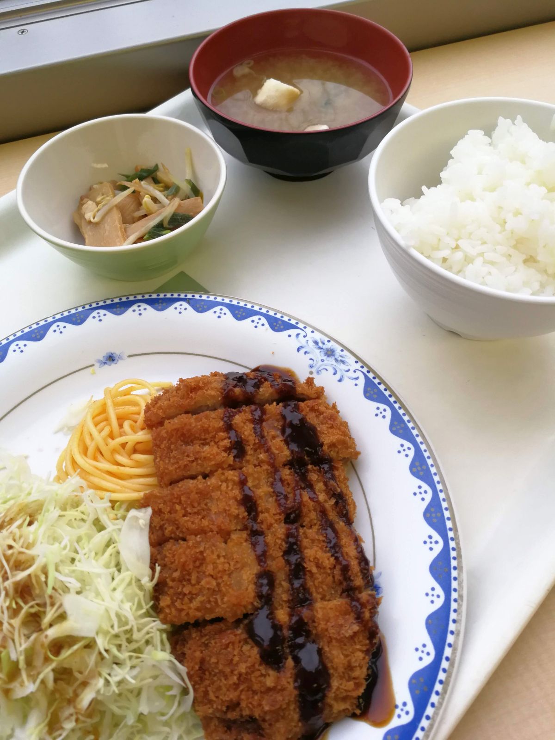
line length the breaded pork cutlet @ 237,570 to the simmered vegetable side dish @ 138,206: 209 mm
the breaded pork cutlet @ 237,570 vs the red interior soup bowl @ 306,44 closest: The breaded pork cutlet
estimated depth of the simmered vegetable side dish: 405 mm
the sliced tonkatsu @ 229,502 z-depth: 311 mm
